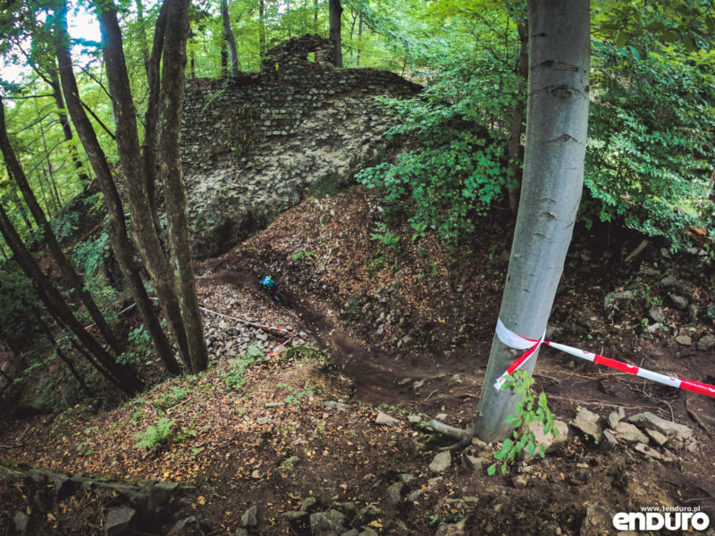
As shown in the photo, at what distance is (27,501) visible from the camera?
2.18 meters

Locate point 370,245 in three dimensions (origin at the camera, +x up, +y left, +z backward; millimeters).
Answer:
(590, -336, -8641)

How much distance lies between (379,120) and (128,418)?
372 inches

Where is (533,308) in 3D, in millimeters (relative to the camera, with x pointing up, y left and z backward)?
(-260, -1122, -2131)

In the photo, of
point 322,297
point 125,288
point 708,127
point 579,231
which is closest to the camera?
point 708,127

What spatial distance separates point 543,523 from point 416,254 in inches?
238

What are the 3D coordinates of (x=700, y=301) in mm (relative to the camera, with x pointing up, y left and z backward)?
(-417, -4266, -4152)

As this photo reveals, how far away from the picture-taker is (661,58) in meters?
3.88

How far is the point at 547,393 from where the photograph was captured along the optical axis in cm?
368

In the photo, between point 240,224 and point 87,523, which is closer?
point 87,523

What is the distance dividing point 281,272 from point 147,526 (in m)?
7.44

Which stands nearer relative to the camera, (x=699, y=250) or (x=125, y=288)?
(x=699, y=250)

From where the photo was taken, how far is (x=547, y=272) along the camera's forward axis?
204cm

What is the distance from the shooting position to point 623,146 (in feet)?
14.2

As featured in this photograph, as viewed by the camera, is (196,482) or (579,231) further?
(579,231)

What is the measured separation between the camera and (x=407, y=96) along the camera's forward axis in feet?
32.5

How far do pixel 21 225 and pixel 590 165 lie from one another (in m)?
17.2

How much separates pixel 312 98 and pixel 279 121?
131cm

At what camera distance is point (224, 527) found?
230 centimetres

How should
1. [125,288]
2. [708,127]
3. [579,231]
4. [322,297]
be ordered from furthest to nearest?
[125,288]
[322,297]
[579,231]
[708,127]

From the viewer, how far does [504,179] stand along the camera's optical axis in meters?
5.48

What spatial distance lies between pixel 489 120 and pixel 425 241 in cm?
283

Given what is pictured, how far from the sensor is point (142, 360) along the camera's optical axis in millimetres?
7887
